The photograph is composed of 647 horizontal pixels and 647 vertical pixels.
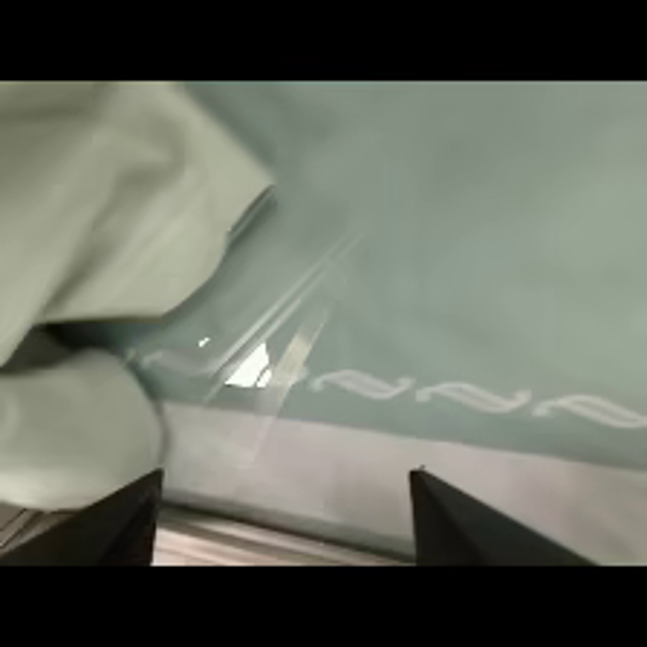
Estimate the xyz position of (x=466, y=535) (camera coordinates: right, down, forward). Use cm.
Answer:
(4.3, 4.0, 15.2)

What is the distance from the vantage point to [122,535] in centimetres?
15.7

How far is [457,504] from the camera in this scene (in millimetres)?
167

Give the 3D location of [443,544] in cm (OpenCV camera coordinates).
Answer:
(4.1, 4.7, 16.7)

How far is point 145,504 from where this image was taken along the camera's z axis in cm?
17.4

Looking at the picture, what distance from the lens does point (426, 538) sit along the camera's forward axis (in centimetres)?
18.1

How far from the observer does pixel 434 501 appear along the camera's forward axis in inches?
6.78

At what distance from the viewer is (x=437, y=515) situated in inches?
6.71

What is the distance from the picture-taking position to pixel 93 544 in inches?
5.56

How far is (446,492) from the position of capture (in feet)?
0.576

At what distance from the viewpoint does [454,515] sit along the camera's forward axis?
0.160 metres

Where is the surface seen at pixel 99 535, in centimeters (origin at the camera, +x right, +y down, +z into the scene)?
(-4.0, 3.9, 14.6)
